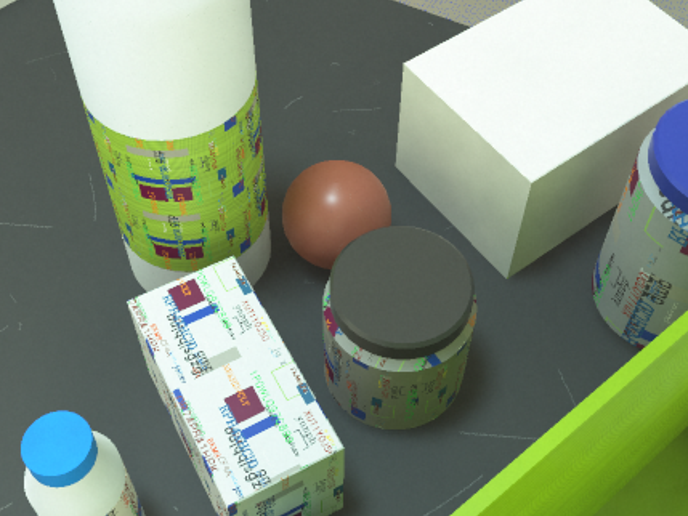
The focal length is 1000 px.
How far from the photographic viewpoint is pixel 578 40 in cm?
60.3

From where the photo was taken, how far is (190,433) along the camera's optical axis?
485 mm

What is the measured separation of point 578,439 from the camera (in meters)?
0.345

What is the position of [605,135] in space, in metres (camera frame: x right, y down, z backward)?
(0.149, -0.070, -0.560)

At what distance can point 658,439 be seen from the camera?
509mm

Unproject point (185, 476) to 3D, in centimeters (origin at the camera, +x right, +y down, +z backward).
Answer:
(-8.5, 11.8, -55.0)

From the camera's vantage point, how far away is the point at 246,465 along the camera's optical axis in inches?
18.48

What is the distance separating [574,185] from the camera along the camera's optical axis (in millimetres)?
583

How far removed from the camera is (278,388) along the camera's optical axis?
49.1 centimetres

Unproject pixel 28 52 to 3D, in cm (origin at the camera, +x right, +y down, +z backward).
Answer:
(-22.9, -15.0, -72.9)

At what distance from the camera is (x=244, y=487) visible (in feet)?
1.520

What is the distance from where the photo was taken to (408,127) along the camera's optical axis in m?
0.627
